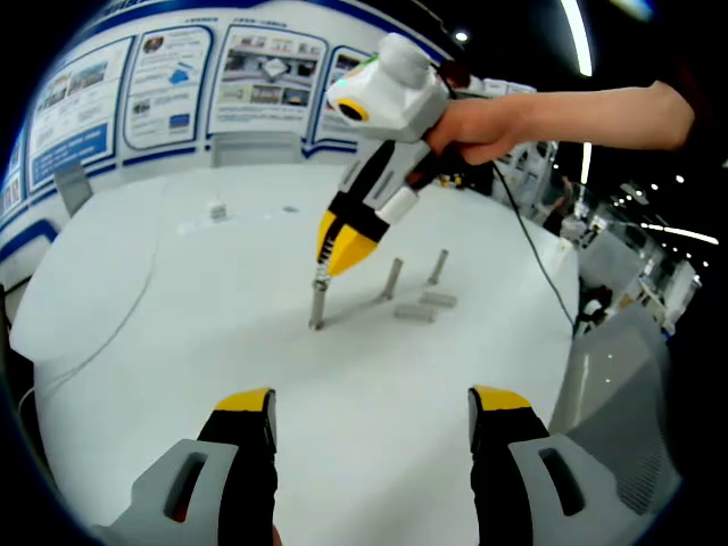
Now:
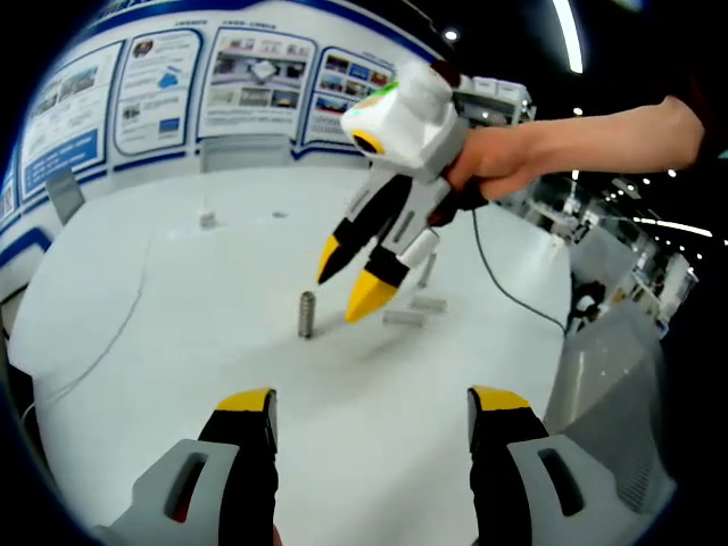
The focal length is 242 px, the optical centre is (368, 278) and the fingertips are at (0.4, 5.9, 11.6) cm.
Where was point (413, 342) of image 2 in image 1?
[422, 337]
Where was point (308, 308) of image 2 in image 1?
[319, 298]
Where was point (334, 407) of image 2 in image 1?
[340, 399]
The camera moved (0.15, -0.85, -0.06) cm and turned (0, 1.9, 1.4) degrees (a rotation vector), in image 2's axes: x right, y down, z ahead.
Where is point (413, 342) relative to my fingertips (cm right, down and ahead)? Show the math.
In image 1: (422, 337)
Lens distortion: small
Corrected for the turn = (422, 337) rotated by (0, -1.9, -1.4) degrees = (415, 335)
Parallax in y = 335 − 342 = -7 px, too small to triangulate
Depth ≈ 27.9 cm
Right of the camera ≈ 5.4 cm
Down from the camera ≈ 7.6 cm
Offset = (right, down, depth) − fingertips = (5.4, 7.6, 27.9) − (0.4, 5.9, 11.6) = (5.0, 1.7, 16.3) cm
Between the fingers? no
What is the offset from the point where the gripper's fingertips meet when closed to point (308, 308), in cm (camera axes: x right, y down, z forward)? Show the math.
In image 1: (319, 298)
Lens distortion: small
Corrected for the turn = (319, 298) rotated by (0, -1.9, -1.4) degrees = (311, 299)
Parallax in y = 299 − 308 = -9 px, too small to triangulate
Depth ≈ 22.6 cm
Right of the camera = (x − centre x) × depth ÷ focal length = (308 − 368) × 22.6 ÷ 242 = -5.6 cm
Down from the camera = (y − centre y) × depth ÷ focal length = (308 − 278) × 22.6 ÷ 242 = 2.8 cm
Offset = (right, down, depth) − fingertips = (-5.6, 2.8, 22.6) − (0.4, 5.9, 11.6) = (-6.0, -3.1, 11.0) cm
Between the fingers? no
